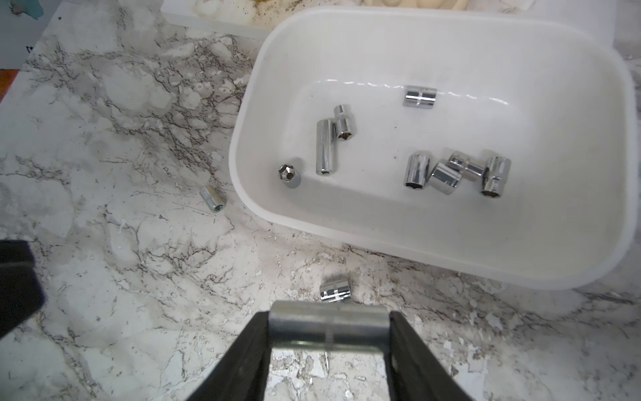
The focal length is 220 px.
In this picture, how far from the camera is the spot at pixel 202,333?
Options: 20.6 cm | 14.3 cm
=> 20.6 cm
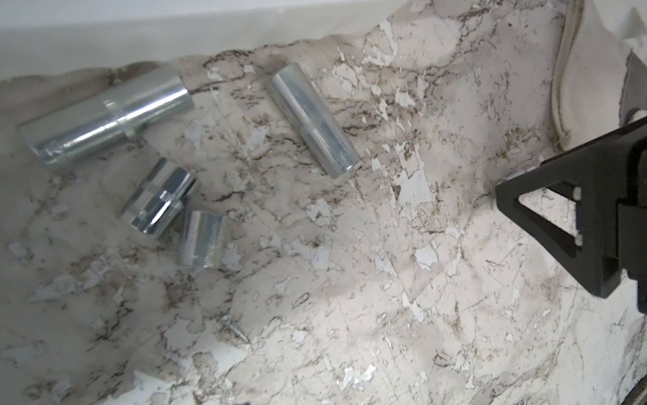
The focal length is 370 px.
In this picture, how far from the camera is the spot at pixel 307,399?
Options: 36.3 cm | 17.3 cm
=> 17.3 cm
